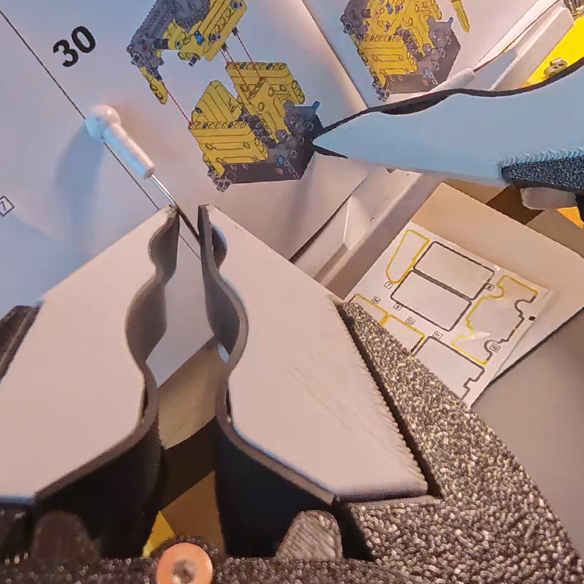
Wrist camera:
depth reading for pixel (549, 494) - 28.0 centimeters
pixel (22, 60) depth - 12.1 centimeters
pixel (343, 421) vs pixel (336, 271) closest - pixel (343, 421)
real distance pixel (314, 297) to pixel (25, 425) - 5.8 centimeters
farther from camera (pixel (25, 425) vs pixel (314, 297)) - pixel (314, 297)
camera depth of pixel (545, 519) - 7.1 centimeters
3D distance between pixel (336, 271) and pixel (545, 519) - 11.6 centimeters
